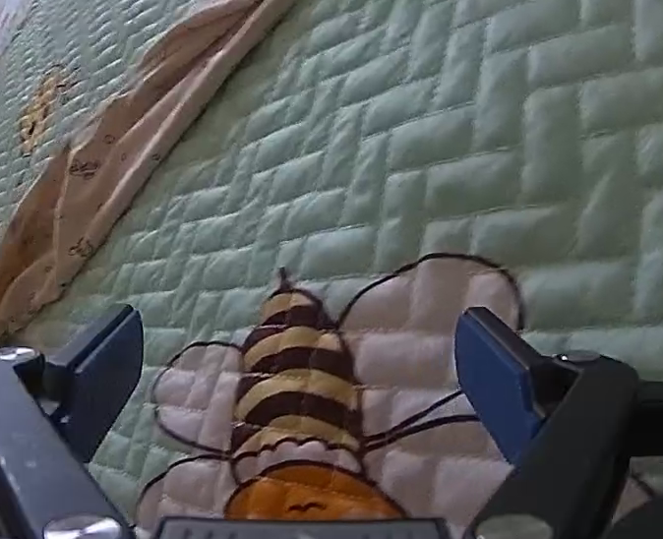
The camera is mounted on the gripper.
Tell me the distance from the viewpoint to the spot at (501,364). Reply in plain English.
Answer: The camera is 10.7 centimeters from the spot at (501,364).
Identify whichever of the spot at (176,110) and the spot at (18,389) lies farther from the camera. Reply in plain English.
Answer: the spot at (176,110)
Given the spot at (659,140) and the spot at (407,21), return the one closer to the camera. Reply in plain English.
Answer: The spot at (659,140) is nearer the lens.
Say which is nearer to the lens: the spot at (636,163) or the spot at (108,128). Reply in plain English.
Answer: The spot at (636,163), it seems.
